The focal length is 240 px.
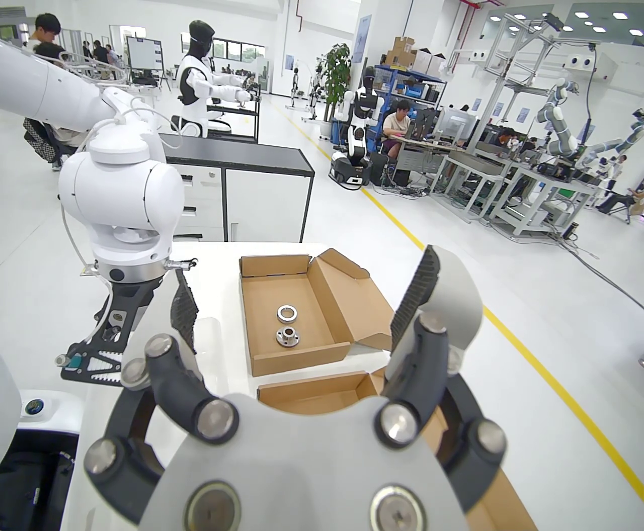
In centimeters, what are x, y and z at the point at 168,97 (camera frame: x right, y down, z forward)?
(-275.3, -314.1, 466.0)

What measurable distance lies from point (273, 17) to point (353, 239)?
608.0cm

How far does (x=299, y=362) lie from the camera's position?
19.64 inches

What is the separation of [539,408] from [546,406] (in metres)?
0.07

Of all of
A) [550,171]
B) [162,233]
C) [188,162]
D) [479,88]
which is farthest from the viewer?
[479,88]

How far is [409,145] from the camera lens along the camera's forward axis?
148.79 inches

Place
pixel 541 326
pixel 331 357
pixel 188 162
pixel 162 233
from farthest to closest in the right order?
pixel 541 326, pixel 188 162, pixel 331 357, pixel 162 233

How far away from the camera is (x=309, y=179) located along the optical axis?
1.03 meters

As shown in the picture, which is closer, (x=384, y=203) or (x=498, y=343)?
(x=498, y=343)

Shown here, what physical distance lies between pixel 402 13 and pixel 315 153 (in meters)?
2.57

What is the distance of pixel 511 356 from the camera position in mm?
1558

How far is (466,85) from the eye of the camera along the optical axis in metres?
4.72

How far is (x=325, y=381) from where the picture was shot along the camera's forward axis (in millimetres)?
450

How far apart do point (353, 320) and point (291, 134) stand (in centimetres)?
496.8

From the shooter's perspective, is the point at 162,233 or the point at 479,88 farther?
the point at 479,88

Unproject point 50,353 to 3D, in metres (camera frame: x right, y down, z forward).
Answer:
(-1.302, 0.488, 1.163)

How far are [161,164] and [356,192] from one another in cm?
339.8

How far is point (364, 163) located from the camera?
3.52m

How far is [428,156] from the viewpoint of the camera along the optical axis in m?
3.88

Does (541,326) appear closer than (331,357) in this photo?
No

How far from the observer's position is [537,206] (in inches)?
117.02

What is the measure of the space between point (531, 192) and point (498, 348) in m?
3.15

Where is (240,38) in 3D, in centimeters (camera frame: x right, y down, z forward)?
(-154.5, -495.8, 527.5)
